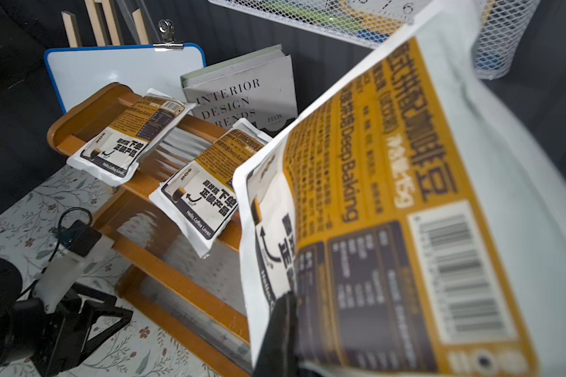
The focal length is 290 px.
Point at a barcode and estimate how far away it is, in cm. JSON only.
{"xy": [461, 282], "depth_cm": 5.7}
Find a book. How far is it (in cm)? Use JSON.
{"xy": [245, 86], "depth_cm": 45.5}
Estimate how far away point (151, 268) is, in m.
0.37
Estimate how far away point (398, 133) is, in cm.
8.0
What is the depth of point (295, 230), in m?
0.10
